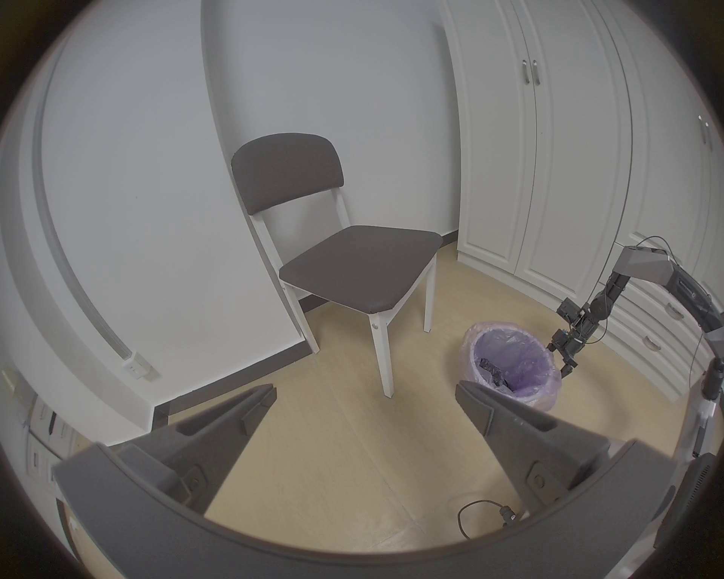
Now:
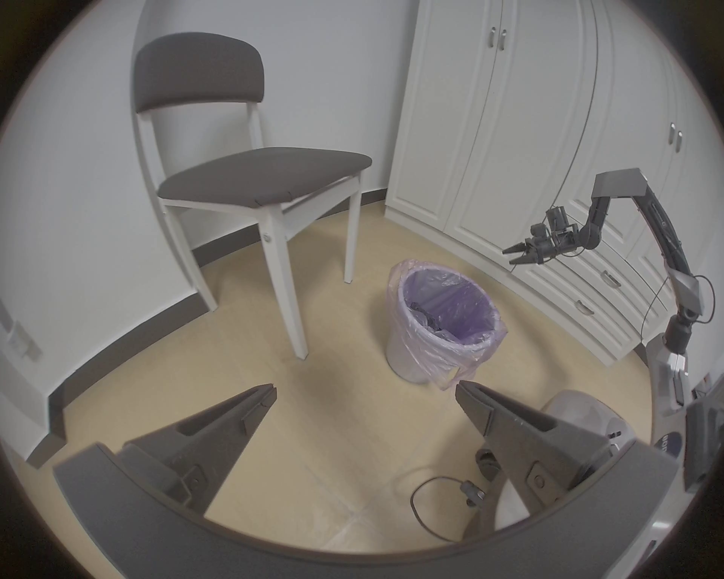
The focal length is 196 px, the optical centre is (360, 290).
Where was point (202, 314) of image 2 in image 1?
[307, 355]
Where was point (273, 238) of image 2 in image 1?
[379, 326]
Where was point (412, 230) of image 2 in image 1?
[485, 273]
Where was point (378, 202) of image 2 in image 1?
[450, 245]
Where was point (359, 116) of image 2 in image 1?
[424, 171]
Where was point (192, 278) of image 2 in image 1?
[301, 329]
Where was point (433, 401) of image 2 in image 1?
hidden
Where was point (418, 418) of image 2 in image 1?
[479, 453]
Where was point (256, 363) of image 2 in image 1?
[352, 398]
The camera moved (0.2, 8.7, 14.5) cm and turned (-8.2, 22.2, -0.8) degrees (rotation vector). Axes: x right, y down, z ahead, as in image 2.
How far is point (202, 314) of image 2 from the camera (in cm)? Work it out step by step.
In image 1: (307, 355)
Lens distortion: too large to triangulate
Depth by eye ≈ 54.1 cm
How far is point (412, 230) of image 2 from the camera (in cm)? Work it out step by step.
In image 1: (485, 273)
Lens distortion: too large to triangulate
Depth by eye ≈ 110.0 cm
